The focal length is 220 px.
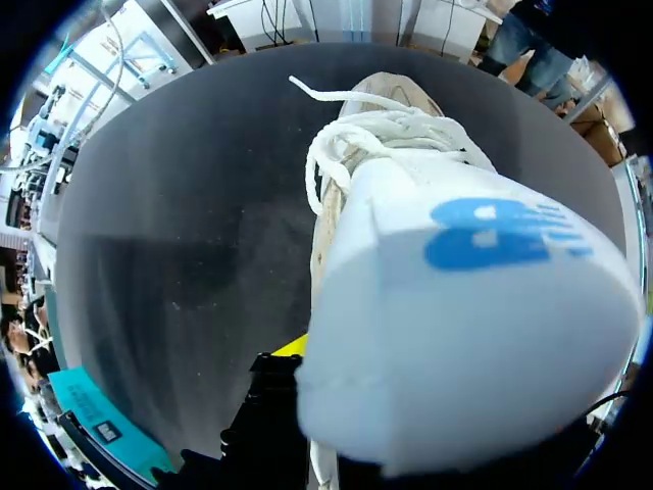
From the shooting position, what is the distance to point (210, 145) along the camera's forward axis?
0.621 ft

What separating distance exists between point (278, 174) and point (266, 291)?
99 mm

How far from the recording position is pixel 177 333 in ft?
0.56

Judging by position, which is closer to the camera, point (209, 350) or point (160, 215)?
point (209, 350)

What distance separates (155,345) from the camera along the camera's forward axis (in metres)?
0.17

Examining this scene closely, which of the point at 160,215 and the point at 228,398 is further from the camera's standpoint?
the point at 160,215

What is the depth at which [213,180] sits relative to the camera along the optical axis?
183 millimetres

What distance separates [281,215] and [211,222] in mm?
69

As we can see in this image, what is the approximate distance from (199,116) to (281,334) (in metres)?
0.27

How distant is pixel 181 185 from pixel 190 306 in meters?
0.13

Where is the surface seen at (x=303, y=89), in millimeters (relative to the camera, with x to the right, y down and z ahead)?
(-22, -170, 181)

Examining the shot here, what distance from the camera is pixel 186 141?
19.6 centimetres

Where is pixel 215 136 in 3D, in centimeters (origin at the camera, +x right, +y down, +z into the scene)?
(-11.9, -12.4, 19.0)

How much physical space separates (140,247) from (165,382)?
16.6cm

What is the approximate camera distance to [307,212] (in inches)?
6.64

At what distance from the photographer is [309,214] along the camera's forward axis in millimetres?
168

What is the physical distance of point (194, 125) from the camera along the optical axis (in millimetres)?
198

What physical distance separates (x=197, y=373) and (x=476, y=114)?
40.8cm

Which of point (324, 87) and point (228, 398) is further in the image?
point (324, 87)

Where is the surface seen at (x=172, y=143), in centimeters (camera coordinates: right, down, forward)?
(-19.3, -13.5, 19.9)

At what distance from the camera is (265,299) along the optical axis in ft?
0.54
